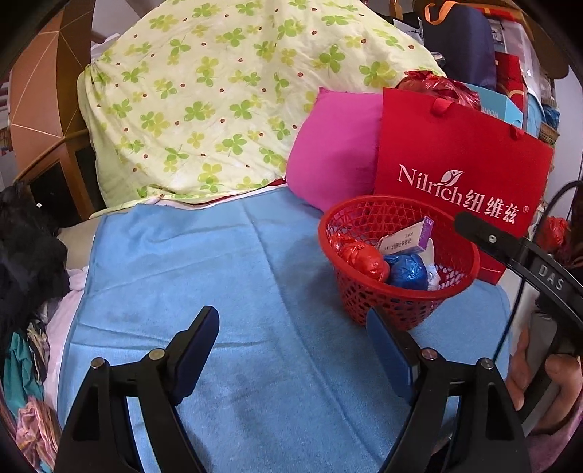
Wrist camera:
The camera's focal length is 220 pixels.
### How far does point [297, 217] lie from the point of view of this shot in meters? Return JSON.
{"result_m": 0.582}

### Given point [141, 344] and point [268, 58], return the one farther from the camera. Return JSON.
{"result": "point [268, 58]"}

### Next: point [399, 337] or point [325, 310], which is closer to the camera? Return JSON.
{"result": "point [399, 337]"}

### Please determine how far apart point [325, 310] and point [461, 358] are. In meters, please. Return JSON.
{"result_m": 0.245}

